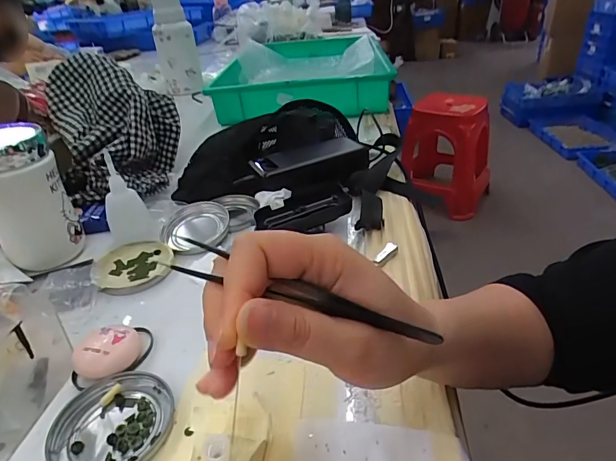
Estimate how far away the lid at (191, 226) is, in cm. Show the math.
Opposite edges: (161, 229), (228, 229)
Actual span ≈ 7.7 cm
Span in the image = 228 − 161 = 67 px
Focal length ≈ 420 px
Depth = focal length × actual span ÷ span in the image = 420 × 7.7 ÷ 67 = 48.3 cm
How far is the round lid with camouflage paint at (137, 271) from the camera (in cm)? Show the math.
Opposite edges: (91, 278), (174, 257)
Actual span ≈ 9.0 cm
Span in the image = √((174 − 91)² + (278 − 257)²) = 86 px
Depth = focal length × actual span ÷ span in the image = 420 × 9.0 ÷ 86 = 44.0 cm
